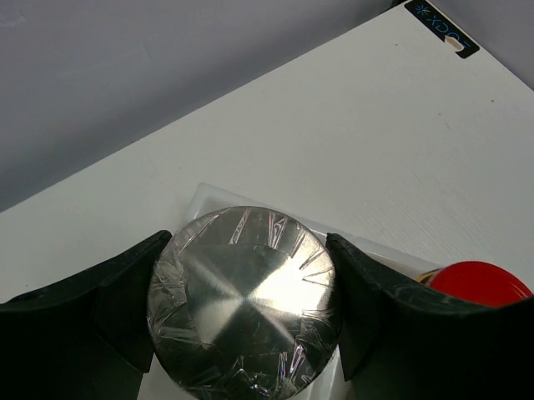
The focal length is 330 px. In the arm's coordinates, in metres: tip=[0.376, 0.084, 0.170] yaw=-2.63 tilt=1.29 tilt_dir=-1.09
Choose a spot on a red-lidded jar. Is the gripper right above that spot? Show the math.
Red-lidded jar: at (479, 282)
Going straight down, the gripper lands at: (248, 239)
Error right in the image ≈ 0.120 m
Error up in the image ≈ -0.015 m
Image right, in the arm's axes = (cos(yaw), sin(yaw)) = (cos(-2.63), sin(-2.63)) = (-0.872, -0.490)
Image up, in the arm's axes = (-sin(yaw), cos(yaw)) = (0.490, -0.872)
Move = error right × image right + error up × image up = 0.120 × (-0.872, -0.490) + (-0.015) × (0.490, -0.872) = (-0.112, -0.046) m
New position = tip + move = (0.376, 0.084) + (-0.112, -0.046) = (0.264, 0.038) m
Distance to move = √((-0.112)² + (-0.046)²) = 0.121 m
Lined up (within 0.02 m)? 0.121 ≥ 0.02, so no
